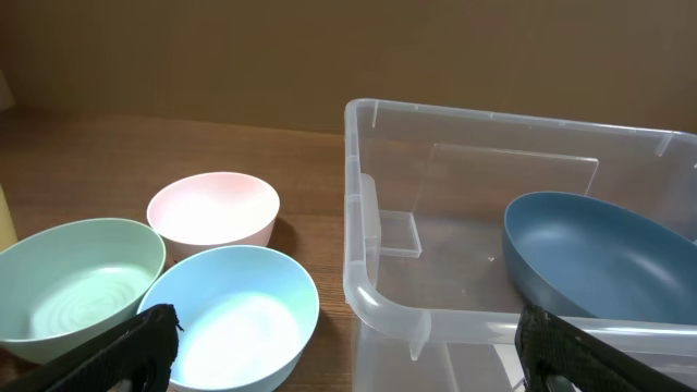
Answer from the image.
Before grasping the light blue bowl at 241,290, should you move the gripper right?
No.

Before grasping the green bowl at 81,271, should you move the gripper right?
No.

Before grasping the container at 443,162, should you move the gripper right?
Yes.

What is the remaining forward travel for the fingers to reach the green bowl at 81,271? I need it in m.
0.168 m more.

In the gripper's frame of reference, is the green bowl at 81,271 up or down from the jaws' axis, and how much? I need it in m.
It's 0.116 m down.

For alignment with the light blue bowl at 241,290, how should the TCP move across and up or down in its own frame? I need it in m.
It's 0.091 m left and 0.129 m down.

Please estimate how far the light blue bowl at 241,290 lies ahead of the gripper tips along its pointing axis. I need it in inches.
6.4 in or so.

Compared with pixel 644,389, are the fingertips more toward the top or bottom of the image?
The fingertips are closer to the top edge than pixel 644,389.

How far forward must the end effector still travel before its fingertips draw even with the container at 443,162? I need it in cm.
29.9 cm forward.

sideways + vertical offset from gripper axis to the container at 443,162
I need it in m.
It's 0.104 m right and 0.067 m down.

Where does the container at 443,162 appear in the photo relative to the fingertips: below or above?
The container at 443,162 appears above the fingertips in the photo.

